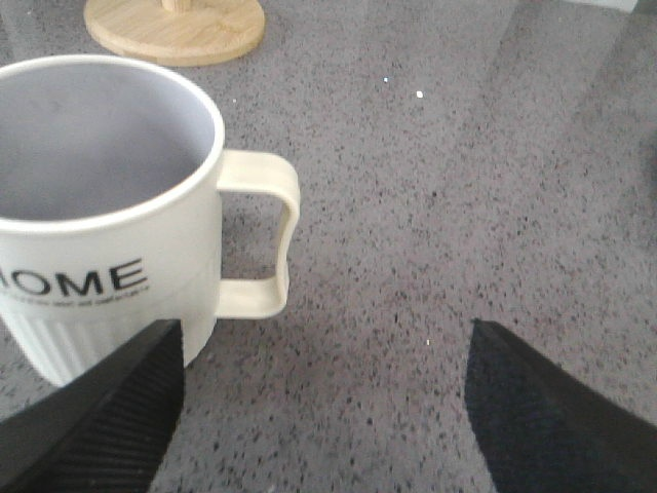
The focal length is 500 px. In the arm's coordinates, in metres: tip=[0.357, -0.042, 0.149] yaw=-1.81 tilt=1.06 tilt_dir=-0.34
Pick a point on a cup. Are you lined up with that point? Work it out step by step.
Cup: pixel (117, 168)
Where the gripper would land if lowered vertically: (297, 479)
Error right in the picture ≈ -0.079 m
Error up in the picture ≈ 0.102 m
Picture right, in the arm's axes = (cos(yaw), sin(yaw)) = (cos(-1.81), sin(-1.81)) = (-0.237, -0.972)
Picture up, in the arm's axes = (-sin(yaw), cos(yaw)) = (0.972, -0.237)
Move = error right * picture right + error up * picture up = -0.079 * (-0.237, -0.972) + 0.102 * (0.972, -0.237) = (0.118, 0.053) m
New position = tip + move = (0.357, -0.042) + (0.118, 0.053) = (0.475, 0.011) m
Length of the move = sqrt(0.118^2 + 0.053^2) = 0.129 m
Lined up (within 0.02 m)? 0.129 >= 0.02, so no
